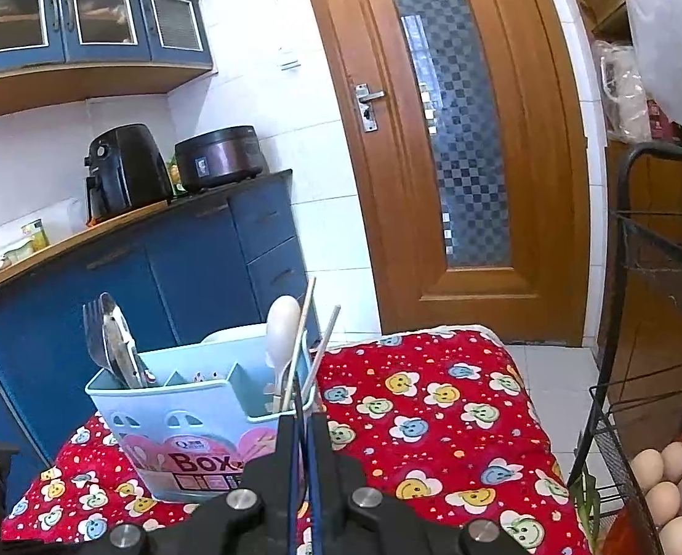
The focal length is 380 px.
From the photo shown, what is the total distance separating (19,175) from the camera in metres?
0.867

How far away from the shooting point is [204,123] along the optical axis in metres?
1.509

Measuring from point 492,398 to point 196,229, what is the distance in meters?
0.898

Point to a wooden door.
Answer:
(445, 117)

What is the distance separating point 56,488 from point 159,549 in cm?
41.9

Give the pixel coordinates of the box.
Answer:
(187, 430)

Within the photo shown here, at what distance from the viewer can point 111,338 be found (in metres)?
0.292

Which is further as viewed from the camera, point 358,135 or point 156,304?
point 358,135

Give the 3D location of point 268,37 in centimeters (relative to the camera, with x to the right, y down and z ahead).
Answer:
(-25.6, -97.4, 127.7)

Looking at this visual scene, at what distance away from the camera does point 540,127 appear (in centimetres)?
109.7

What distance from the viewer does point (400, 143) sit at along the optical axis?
1.278 meters

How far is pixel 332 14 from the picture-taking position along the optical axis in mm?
1153

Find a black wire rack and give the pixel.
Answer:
(667,382)

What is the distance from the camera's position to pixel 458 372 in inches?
15.87

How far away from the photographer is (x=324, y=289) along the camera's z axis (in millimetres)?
1636

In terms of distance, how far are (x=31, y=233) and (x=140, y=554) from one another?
1.233 m

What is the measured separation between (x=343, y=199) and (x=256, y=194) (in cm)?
34.7

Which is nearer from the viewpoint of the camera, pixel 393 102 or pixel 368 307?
pixel 393 102

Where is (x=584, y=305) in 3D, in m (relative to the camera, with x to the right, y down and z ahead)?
(0.946, 0.074, 1.240)

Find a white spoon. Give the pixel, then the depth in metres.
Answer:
(282, 332), 0.282 metres
